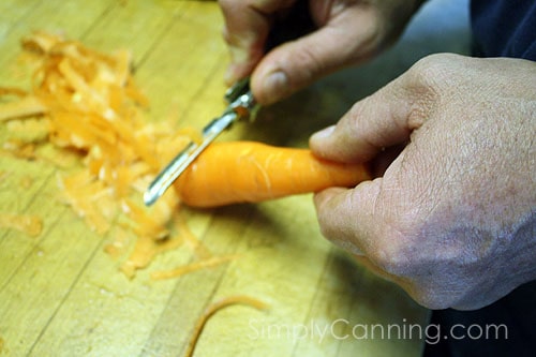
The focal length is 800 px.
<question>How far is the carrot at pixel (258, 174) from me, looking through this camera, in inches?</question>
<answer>around 17.5 in</answer>
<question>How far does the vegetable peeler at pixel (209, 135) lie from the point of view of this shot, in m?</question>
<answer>around 0.458 m</answer>
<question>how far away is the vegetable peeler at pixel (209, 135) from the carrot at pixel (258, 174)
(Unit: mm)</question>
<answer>around 39 mm</answer>
